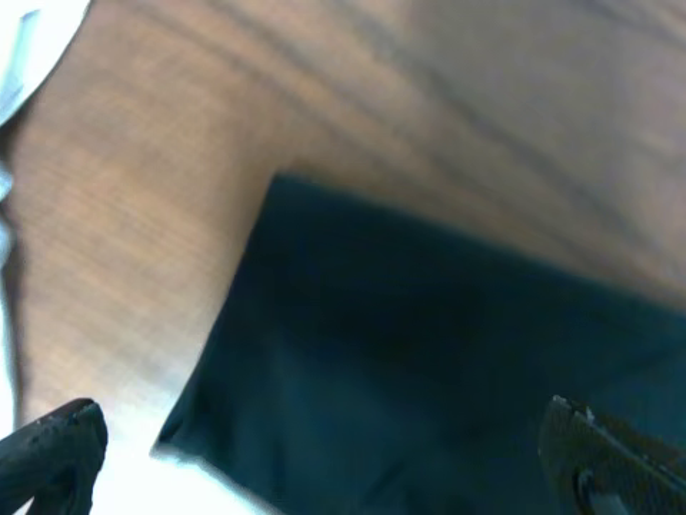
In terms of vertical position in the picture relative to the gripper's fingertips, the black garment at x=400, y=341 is further up.
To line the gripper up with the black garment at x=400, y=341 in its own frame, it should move 2.8 centimetres to the right and 2.5 centimetres down.
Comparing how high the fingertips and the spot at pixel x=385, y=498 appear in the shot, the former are higher.
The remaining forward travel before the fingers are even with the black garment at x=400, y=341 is 6.2 centimetres.
